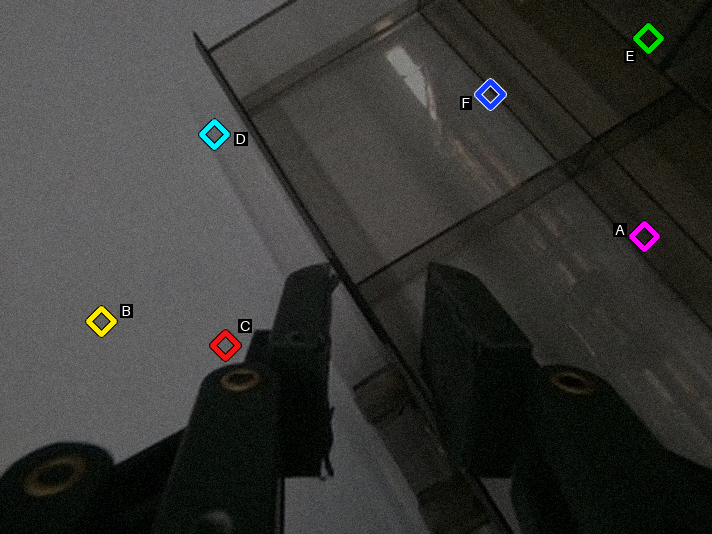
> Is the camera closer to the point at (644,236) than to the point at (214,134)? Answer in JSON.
{"value": true}
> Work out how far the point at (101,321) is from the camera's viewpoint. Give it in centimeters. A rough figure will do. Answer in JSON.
{"value_cm": 13}
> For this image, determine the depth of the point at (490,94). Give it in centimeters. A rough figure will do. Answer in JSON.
{"value_cm": 14}
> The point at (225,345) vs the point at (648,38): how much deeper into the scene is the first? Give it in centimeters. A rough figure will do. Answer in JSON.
{"value_cm": 3}
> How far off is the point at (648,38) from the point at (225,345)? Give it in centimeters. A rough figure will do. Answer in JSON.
{"value_cm": 12}
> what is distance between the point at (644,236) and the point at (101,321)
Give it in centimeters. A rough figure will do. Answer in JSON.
{"value_cm": 14}
